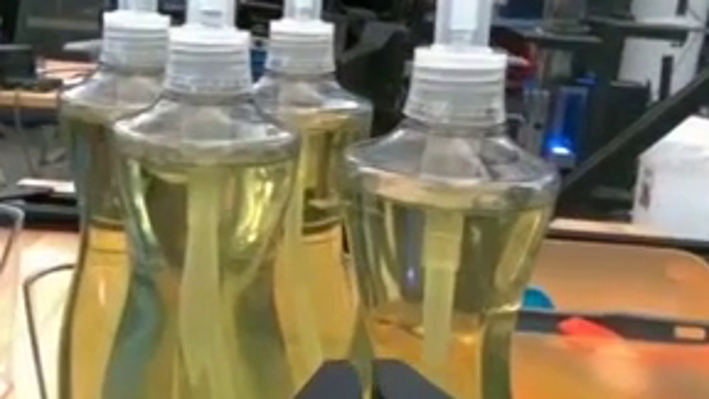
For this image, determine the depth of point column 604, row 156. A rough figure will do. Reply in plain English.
Point column 604, row 156 appears at a camera distance of 0.74 m.
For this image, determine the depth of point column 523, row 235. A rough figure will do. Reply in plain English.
Point column 523, row 235 appears at a camera distance of 0.23 m.
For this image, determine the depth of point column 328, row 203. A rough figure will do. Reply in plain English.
Point column 328, row 203 appears at a camera distance of 0.31 m.
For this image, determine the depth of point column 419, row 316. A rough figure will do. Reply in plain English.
Point column 419, row 316 appears at a camera distance of 0.23 m.
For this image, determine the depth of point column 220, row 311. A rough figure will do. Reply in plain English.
Point column 220, row 311 appears at a camera distance of 0.25 m.
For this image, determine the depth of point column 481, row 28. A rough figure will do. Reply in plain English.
Point column 481, row 28 appears at a camera distance of 0.23 m.
